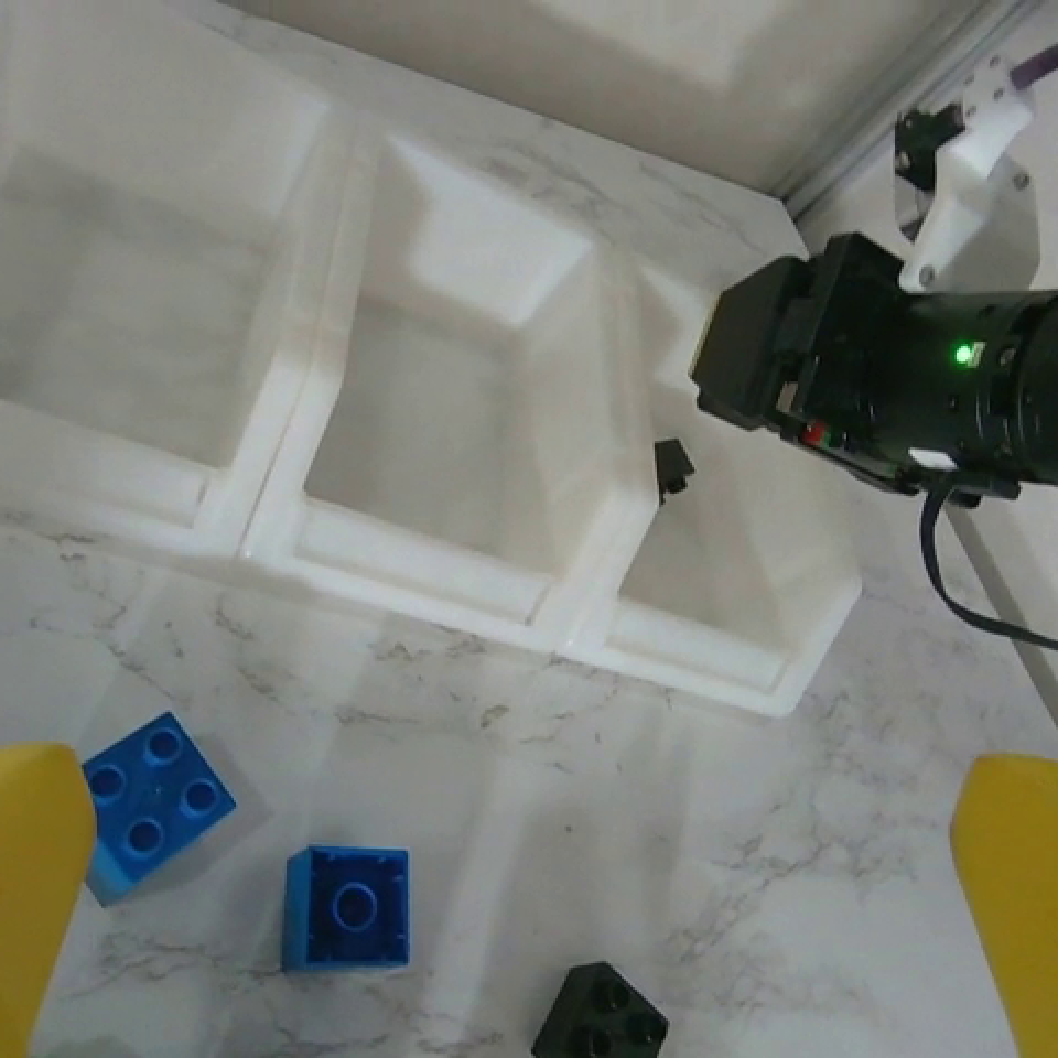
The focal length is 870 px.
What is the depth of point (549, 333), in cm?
39.1
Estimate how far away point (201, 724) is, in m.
0.27
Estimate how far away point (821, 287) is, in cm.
27.6
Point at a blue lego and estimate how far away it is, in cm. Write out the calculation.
Location: (159, 799)
Edge pixels: (98, 754), (171, 856)
Span in pixels = √((171 - 98)² + (856 - 754)²) = 125 px
True span ≈ 3.1 cm
Depth = focal length × true span / span in pixels = 870 × 3.1 / 125 = 21.6 cm
